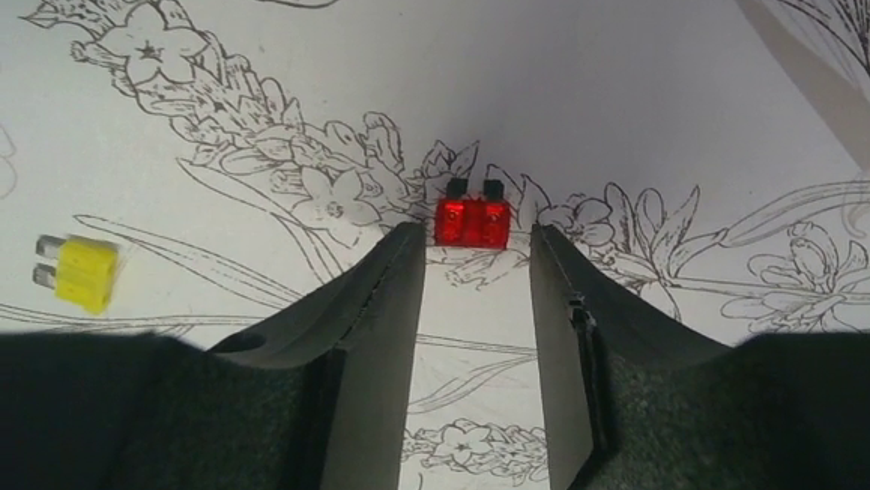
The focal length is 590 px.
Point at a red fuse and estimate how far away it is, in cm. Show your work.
Position in the image: (466, 223)
Endpoints: (437, 211), (509, 215)
Size in the image = sqrt((509 - 437)^2 + (215 - 211)^2) = 72 px
Actual size: about 1.8 cm
Depth = focal length * actual size / size in the image = 590 * 1.8 / 72 = 14.8 cm
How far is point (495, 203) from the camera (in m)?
0.147
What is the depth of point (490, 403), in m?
0.181
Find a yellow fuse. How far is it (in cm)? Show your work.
Position in the image: (81, 277)
Endpoints: (36, 267), (113, 280)
Size in the image = sqrt((113 - 36)^2 + (280 - 267)^2) = 78 px
Actual size: about 2.1 cm
Depth = focal length * actual size / size in the image = 590 * 2.1 / 78 = 15.9 cm
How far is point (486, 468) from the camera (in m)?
0.194
